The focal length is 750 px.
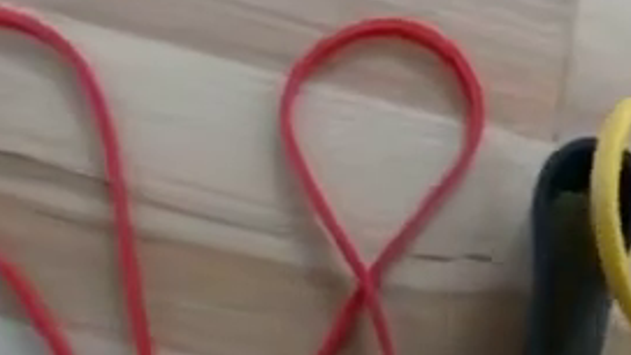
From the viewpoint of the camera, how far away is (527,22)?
0.130m

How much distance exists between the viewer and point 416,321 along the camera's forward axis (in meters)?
0.112

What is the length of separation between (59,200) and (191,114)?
0.022 meters

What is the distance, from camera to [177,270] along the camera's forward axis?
0.113 meters

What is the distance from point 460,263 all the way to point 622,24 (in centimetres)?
5.4

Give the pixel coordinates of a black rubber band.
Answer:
(569, 328)

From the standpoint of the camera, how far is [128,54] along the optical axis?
124 millimetres

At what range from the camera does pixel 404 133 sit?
12.2 centimetres

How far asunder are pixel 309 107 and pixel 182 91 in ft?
0.063

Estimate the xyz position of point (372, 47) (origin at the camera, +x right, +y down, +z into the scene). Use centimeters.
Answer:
(1.0, -2.1, 12.6)

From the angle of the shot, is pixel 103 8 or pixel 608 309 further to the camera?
pixel 103 8

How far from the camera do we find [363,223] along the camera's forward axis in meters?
0.117

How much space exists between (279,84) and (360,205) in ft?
0.075

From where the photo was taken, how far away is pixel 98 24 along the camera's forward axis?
0.125m

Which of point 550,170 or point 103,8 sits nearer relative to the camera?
point 550,170

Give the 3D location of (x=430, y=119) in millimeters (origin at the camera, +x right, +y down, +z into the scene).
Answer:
(19, -9, 123)

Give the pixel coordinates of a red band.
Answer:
(126, 233)

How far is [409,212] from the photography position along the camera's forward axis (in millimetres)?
118
